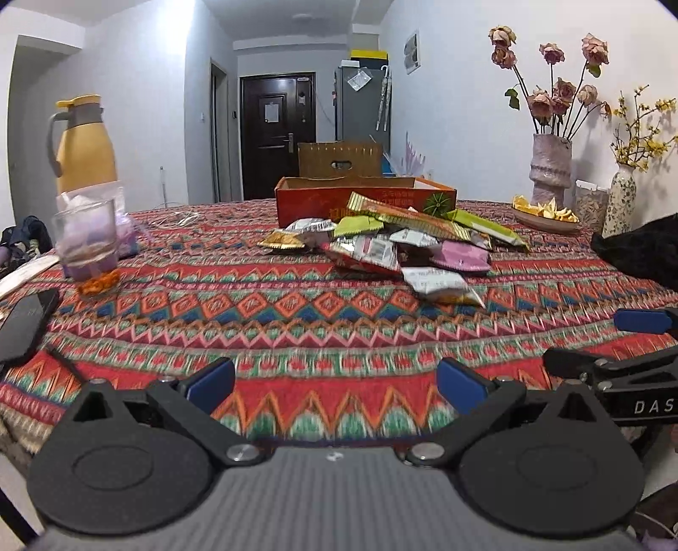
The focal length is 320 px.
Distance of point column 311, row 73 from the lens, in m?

4.029m.

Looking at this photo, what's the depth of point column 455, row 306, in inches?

11.0in.

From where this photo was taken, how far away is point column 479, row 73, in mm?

1179mm.

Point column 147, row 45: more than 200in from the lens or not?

No.

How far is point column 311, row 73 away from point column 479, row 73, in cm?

371.8cm.

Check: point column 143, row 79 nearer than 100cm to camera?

No.

